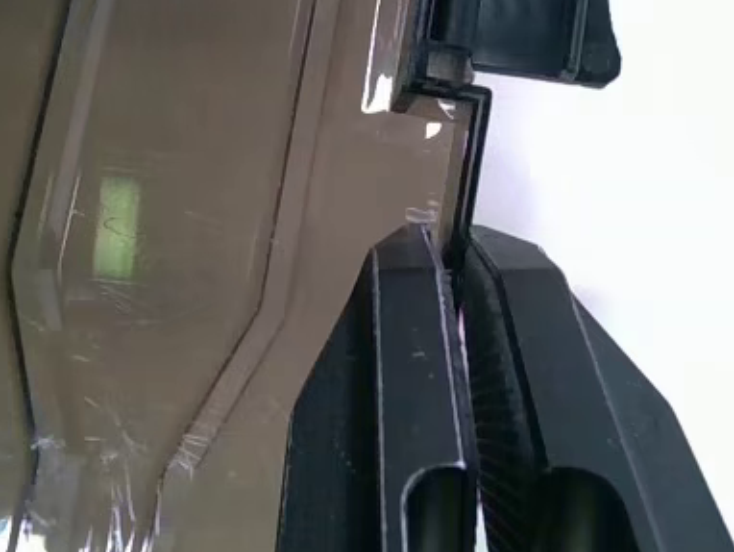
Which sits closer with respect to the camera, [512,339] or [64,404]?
[512,339]

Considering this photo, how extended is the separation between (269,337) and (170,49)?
4.7 cm

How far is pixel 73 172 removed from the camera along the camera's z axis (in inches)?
4.46

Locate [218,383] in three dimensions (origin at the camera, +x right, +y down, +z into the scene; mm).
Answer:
(-23, 16, 116)

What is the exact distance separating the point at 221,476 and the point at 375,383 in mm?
57

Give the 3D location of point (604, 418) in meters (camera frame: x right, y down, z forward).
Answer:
(0.020, 0.012, 0.066)

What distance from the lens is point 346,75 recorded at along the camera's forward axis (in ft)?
0.380

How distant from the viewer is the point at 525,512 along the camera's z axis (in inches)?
2.50

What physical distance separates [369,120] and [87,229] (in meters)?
0.047

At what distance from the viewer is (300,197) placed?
11.6cm

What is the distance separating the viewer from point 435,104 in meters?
0.111

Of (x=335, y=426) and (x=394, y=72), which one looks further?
(x=394, y=72)

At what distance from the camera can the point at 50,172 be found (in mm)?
113

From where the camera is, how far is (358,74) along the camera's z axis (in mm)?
119

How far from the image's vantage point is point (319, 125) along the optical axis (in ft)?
0.379

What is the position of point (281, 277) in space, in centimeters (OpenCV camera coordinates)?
(-1.3, 0.0, 11.7)

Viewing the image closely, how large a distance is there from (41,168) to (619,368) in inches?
3.45

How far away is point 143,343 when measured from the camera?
0.380 feet

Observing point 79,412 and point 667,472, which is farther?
point 79,412
